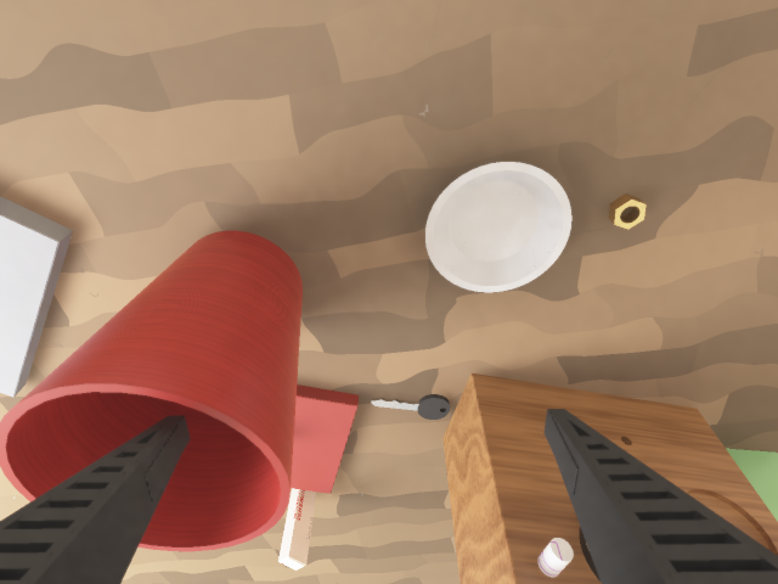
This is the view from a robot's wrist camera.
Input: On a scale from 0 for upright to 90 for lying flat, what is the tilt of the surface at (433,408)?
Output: 89 degrees
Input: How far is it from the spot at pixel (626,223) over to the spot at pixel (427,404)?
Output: 0.149 meters
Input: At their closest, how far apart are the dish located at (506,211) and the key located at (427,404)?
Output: 0.086 meters
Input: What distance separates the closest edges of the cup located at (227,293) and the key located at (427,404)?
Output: 0.074 meters
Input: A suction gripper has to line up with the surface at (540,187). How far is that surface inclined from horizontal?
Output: 50 degrees
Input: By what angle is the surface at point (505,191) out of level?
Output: 0 degrees
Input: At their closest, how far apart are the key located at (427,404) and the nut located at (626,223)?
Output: 0.136 meters
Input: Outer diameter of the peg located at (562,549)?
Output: 0.009 meters
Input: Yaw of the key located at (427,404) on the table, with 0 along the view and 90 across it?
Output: 72 degrees
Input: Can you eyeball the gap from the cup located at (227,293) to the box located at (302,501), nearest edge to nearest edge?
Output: 0.135 meters
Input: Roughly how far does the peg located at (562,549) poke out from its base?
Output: 0.013 meters
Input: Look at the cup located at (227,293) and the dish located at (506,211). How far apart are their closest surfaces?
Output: 0.063 meters
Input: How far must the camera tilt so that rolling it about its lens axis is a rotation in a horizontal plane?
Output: 35 degrees
